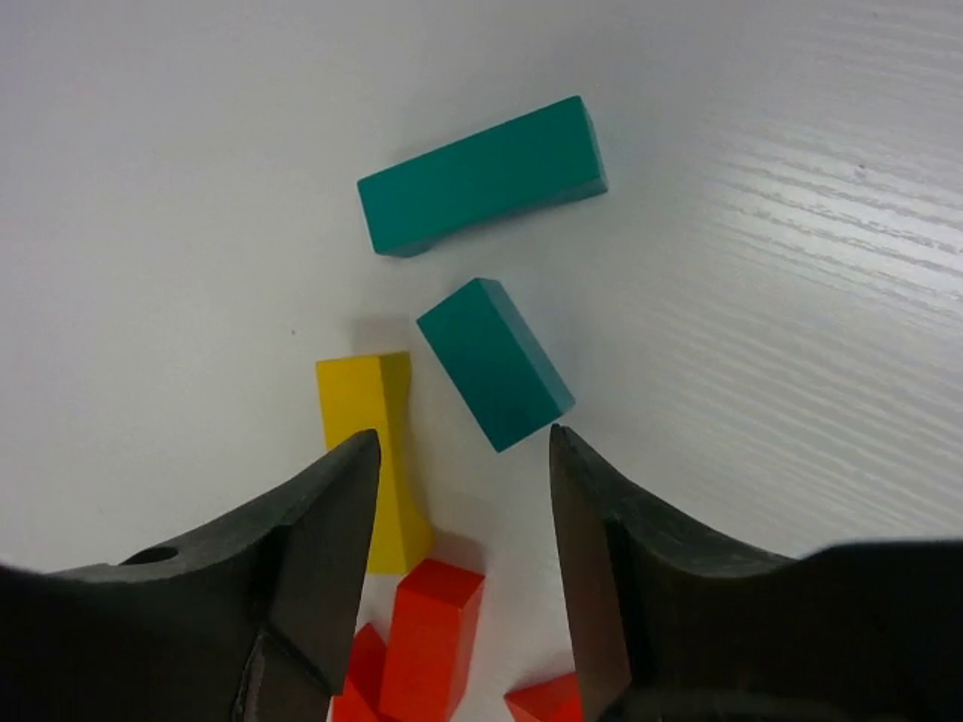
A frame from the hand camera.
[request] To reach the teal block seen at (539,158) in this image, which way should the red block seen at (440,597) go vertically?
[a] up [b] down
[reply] [a] up
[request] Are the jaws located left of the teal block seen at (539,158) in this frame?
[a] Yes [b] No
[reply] [a] Yes
